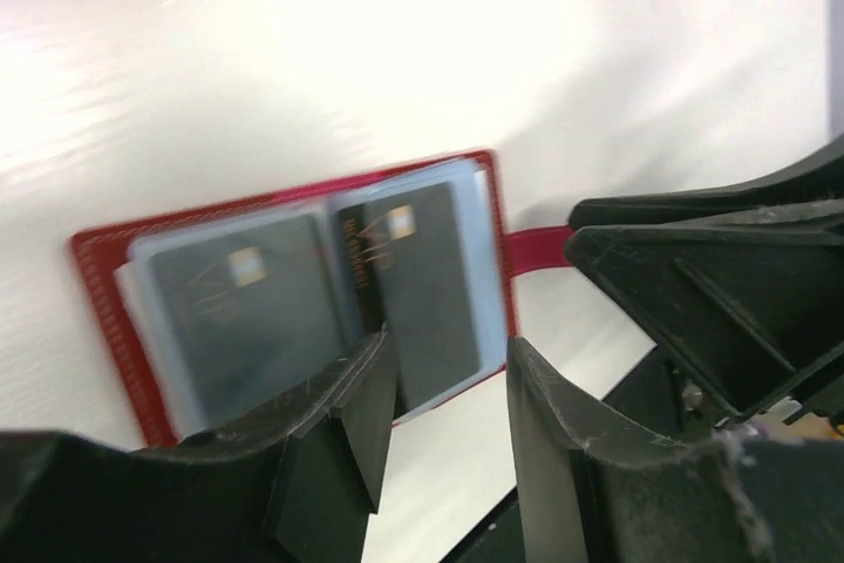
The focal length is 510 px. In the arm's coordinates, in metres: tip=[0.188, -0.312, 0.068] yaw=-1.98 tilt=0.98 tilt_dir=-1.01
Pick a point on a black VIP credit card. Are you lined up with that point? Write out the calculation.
Black VIP credit card: pixel (242, 282)
Going straight down, the gripper lands at: (365, 317)
Error right in the image: about -0.042 m
Error up in the image: about 0.017 m
Image right, in the arm's axes = (cos(yaw), sin(yaw)) = (cos(-1.98), sin(-1.98)) = (-0.398, -0.917)
Image up, in the arm's axes = (-sin(yaw), cos(yaw)) = (0.917, -0.398)
Move = error right * image right + error up * image up = -0.042 * (-0.398, -0.917) + 0.017 * (0.917, -0.398) = (0.032, 0.032) m
New position = tip + move = (0.188, -0.312) + (0.032, 0.032) = (0.220, -0.280) m
Distance to move = sqrt(0.032^2 + 0.032^2) = 0.045 m
Lined up (within 0.02 m)? 0.045 >= 0.02, so no
